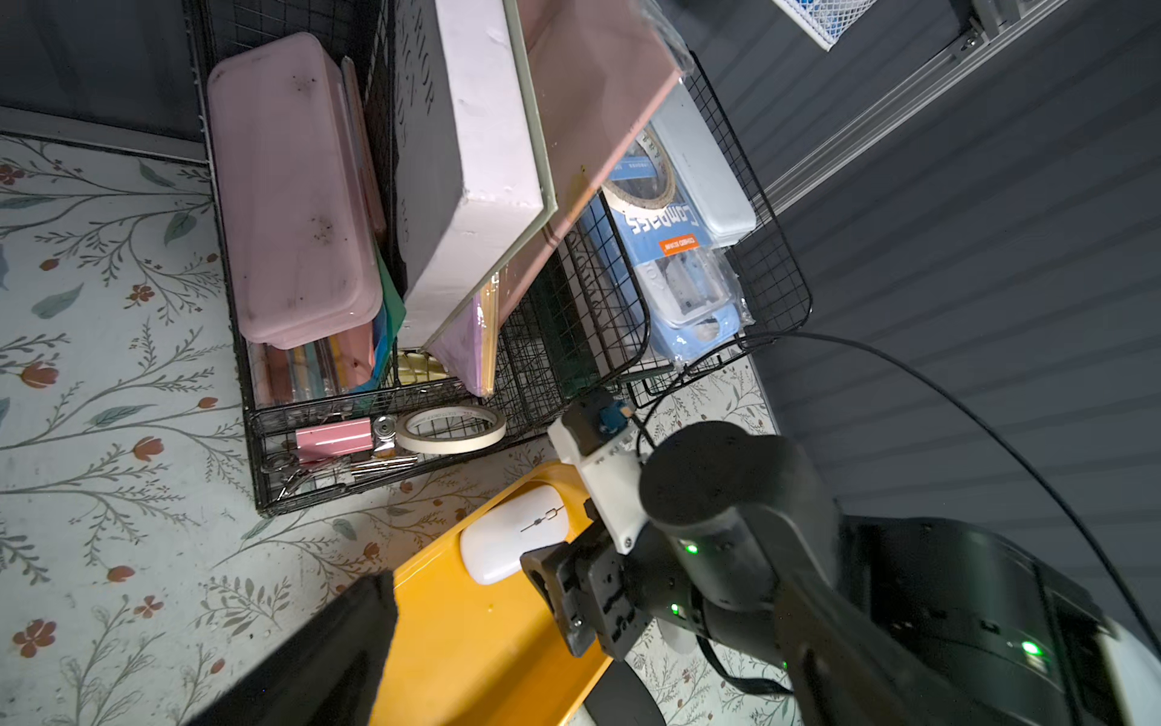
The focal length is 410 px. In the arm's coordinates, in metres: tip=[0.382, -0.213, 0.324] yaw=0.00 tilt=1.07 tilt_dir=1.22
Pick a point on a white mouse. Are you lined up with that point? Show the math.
White mouse: pixel (522, 525)
Spot straight below the gripper: (378, 597)
Gap right in the picture ~ 0.107 m
Gap up in the picture ~ 0.055 m
Picture right, in the arm's axes = (cos(yaw), sin(yaw)) = (cos(0.00), sin(0.00)) = (1.000, 0.000)
Picture up, in the arm's axes = (-sin(yaw), cos(yaw)) = (0.000, 1.000)
Move = gap right * picture right + gap up * picture up = 0.107 * (1.000, 0.000) + 0.055 * (0.000, 1.000) = (0.107, 0.055) m
Goal = tip + move = (0.382, -0.213) + (0.107, 0.055) = (0.489, -0.158) m
Distance to move = sqrt(0.107**2 + 0.055**2) = 0.120 m
Lined up (within 0.02 m)? 0.120 >= 0.02, so no
